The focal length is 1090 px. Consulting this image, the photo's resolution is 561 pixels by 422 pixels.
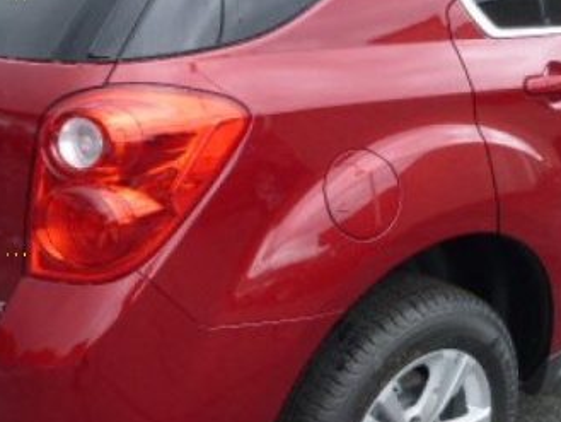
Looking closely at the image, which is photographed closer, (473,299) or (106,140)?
(106,140)

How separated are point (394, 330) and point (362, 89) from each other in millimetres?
508

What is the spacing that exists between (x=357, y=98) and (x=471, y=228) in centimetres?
42

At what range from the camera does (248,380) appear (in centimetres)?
209

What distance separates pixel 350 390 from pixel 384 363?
0.32 ft

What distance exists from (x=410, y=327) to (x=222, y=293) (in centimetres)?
48

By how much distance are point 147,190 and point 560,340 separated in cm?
131

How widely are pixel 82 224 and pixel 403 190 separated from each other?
0.65 metres

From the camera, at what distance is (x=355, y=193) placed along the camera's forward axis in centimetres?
214

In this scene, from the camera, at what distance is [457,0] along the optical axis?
239 centimetres

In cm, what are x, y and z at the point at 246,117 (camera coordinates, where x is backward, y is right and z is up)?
(-201, -6, 17)

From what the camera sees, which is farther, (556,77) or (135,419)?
(556,77)

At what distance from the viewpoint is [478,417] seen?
260 centimetres

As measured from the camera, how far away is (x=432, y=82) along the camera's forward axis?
2.28 meters

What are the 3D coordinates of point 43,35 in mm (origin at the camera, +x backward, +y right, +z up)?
(-2081, -447, 333)

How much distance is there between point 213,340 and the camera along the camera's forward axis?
203cm

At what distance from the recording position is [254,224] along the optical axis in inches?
79.8

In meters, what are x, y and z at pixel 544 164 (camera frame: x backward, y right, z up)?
(-2.51, 0.62, 0.11)

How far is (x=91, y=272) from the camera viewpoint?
6.47 ft

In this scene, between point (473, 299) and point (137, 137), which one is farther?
point (473, 299)

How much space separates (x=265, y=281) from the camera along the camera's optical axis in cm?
205
